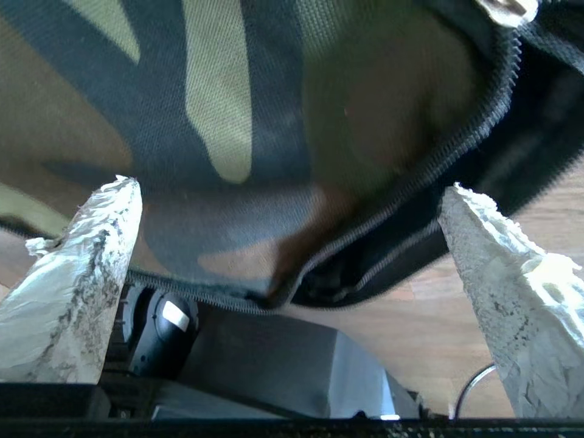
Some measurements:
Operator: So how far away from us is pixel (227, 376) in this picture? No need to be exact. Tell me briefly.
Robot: Around 45 cm.
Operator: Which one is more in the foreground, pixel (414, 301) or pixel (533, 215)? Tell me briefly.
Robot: Pixel (533, 215) is the nearer one.
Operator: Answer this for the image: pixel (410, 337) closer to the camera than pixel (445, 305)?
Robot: no
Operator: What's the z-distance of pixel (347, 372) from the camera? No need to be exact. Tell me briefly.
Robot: Around 50 cm.
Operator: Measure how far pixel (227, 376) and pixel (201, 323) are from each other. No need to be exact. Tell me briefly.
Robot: 12 cm or so.
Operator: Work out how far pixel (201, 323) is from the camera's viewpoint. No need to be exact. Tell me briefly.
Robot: It's about 55 cm away.
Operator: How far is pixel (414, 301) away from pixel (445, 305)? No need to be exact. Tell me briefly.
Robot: Best guess: 4 cm.
